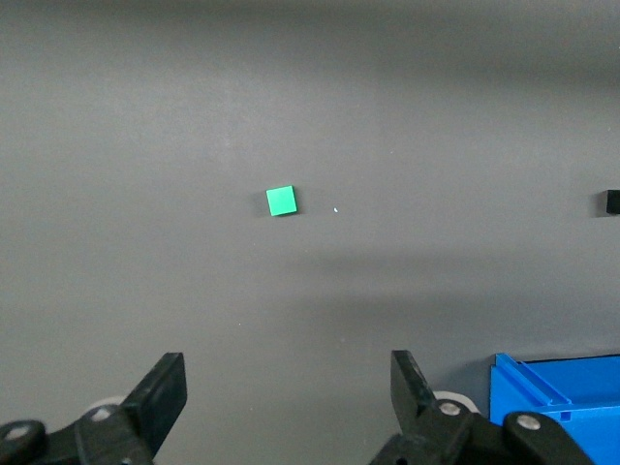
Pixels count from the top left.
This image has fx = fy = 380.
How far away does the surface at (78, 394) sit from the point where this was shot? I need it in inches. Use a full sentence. The range from the camera to the surface at (78, 394) is 22.9in.
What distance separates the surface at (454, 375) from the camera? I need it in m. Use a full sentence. The distance from the camera to the surface at (454, 375) is 0.601m.
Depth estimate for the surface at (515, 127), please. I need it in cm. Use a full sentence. Seen from the camera, the surface at (515, 127) lies at a depth of 54.0cm.
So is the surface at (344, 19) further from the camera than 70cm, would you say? no
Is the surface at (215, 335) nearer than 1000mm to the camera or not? yes
